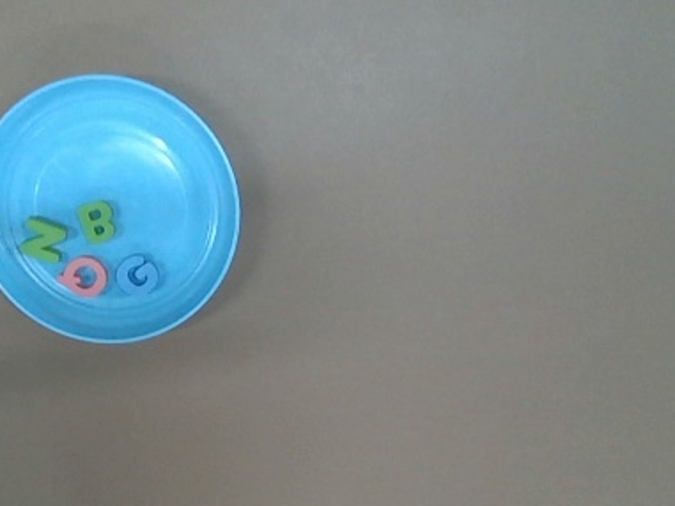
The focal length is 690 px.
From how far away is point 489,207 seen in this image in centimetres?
55.2

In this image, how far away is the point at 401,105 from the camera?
0.529 metres

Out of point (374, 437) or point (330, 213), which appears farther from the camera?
point (374, 437)

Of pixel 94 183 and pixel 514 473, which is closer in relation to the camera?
pixel 94 183

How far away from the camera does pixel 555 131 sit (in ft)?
1.798

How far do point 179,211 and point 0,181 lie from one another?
0.134 meters

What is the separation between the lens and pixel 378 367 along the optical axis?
0.563 m

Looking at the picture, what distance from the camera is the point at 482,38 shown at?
0.528 metres

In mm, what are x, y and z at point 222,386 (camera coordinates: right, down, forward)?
(-94, 109, 549)

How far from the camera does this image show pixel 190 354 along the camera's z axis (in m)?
0.541

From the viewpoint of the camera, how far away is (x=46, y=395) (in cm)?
53.2

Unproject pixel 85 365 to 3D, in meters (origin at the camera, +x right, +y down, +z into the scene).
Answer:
(-0.203, 0.091, 0.532)

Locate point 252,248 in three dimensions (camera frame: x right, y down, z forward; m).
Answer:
(-0.067, -0.003, 0.533)

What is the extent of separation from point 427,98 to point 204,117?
16.7cm

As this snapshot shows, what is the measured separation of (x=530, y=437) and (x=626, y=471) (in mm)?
93

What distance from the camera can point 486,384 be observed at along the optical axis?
0.578 metres

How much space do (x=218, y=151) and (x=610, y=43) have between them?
30.2 centimetres

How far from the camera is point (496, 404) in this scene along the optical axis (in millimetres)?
582

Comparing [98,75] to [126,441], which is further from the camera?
[126,441]

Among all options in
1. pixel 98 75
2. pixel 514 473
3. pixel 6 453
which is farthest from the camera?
pixel 514 473

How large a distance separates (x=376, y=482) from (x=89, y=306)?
0.281 m

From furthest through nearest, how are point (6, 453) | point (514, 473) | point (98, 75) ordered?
point (514, 473), point (6, 453), point (98, 75)

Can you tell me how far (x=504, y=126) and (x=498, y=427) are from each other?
0.247 meters
